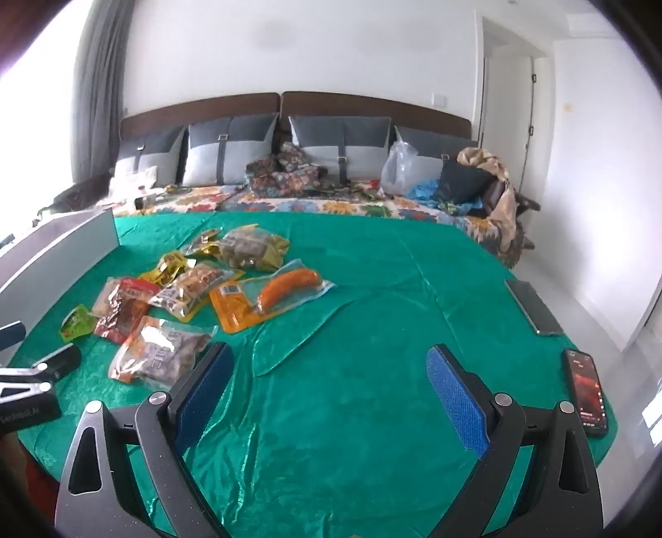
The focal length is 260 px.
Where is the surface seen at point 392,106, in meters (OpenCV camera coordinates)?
(0.396, -1.036, 1.291)

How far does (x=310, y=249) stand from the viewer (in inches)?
19.34

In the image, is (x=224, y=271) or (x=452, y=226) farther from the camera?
(x=452, y=226)

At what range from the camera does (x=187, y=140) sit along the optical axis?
1.254 m

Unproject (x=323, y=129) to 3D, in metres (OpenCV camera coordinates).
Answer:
(-0.022, -0.798, 1.250)

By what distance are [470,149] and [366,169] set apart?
0.632 m

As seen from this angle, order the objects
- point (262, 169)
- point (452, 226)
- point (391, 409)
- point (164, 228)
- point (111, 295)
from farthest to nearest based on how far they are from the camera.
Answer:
point (262, 169)
point (452, 226)
point (164, 228)
point (111, 295)
point (391, 409)

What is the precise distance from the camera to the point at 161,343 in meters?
0.239

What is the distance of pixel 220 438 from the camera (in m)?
0.174

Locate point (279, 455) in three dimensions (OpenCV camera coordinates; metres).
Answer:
(-0.039, 0.149, 0.169)

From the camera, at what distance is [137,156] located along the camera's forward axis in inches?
45.53

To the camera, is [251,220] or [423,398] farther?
[251,220]

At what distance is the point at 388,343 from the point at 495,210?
1.140 m

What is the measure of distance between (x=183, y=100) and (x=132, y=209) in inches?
35.93

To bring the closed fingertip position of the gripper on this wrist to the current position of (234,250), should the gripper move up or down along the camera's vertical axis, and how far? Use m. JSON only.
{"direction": "up", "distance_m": 0.075}

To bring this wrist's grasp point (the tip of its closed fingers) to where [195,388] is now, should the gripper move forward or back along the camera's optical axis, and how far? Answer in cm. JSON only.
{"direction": "back", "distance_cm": 5.6}

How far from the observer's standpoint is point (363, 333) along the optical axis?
0.303 m

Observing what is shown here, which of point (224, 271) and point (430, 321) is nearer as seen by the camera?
point (430, 321)

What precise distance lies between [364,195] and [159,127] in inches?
57.27

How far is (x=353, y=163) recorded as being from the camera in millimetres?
1283

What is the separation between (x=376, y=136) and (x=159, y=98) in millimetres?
1553

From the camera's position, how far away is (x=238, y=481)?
0.142 meters

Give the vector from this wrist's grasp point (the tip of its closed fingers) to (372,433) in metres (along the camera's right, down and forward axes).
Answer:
(0.038, 0.105, 0.063)

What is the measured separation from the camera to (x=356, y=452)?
176 millimetres

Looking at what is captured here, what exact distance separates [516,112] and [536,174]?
57.8cm

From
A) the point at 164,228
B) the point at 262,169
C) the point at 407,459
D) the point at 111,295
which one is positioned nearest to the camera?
the point at 407,459

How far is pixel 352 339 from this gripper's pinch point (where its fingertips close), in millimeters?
173
